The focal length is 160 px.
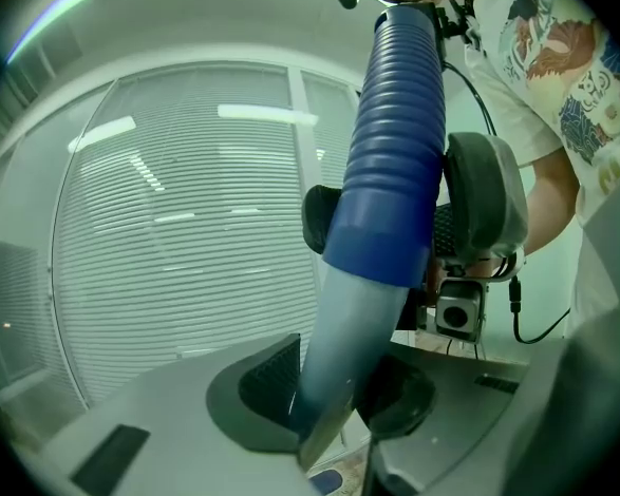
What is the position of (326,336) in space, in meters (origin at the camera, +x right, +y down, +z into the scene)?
(0.009, 0.046, 0.076)

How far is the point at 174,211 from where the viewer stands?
1.606 ft

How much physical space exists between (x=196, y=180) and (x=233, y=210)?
0.664 feet

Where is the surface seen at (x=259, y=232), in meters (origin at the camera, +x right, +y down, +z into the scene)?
(-0.193, -0.059, 0.591)

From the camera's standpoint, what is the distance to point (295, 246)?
0.632 meters

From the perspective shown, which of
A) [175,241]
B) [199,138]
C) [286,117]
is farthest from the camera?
[286,117]

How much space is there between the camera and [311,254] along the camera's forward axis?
2.134 feet

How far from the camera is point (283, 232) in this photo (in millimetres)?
624

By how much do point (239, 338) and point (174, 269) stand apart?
0.334 m

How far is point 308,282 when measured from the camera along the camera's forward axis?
0.625m

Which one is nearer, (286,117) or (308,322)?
(308,322)

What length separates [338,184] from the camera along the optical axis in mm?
757

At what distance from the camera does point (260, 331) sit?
527 millimetres

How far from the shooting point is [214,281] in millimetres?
506

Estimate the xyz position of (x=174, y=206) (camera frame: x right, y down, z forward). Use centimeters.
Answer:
(-51.0, -16.1, 49.2)

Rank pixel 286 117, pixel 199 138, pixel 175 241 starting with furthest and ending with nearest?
pixel 286 117 → pixel 199 138 → pixel 175 241

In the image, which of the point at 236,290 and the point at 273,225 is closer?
the point at 236,290

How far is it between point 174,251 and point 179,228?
8.6cm

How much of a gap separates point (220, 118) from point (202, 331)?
93.1 cm

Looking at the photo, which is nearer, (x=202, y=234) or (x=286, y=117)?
(x=202, y=234)

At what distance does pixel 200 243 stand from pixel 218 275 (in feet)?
0.443

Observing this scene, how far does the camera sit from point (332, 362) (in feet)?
0.239

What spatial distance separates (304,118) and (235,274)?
874 millimetres
